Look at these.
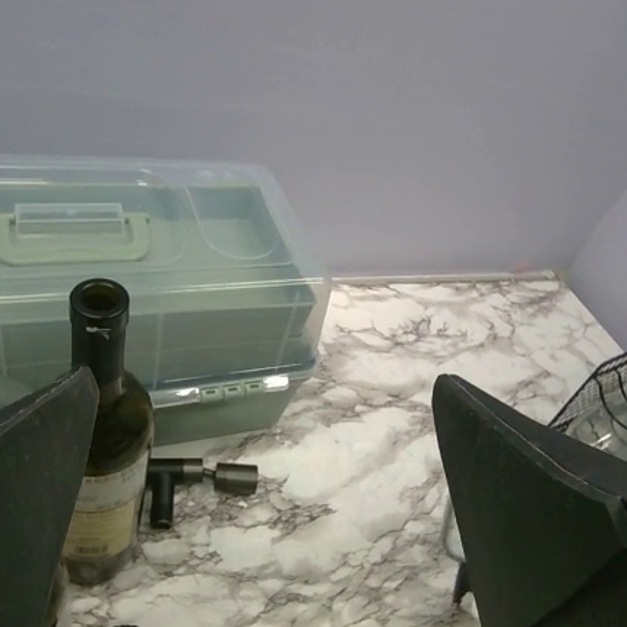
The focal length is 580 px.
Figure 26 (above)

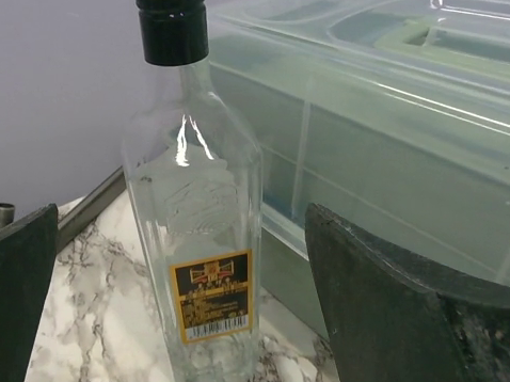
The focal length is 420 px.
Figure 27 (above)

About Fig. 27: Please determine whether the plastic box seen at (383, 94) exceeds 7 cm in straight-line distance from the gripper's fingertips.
yes
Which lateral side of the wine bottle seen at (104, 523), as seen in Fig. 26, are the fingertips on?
right
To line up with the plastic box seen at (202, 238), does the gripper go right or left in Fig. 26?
left
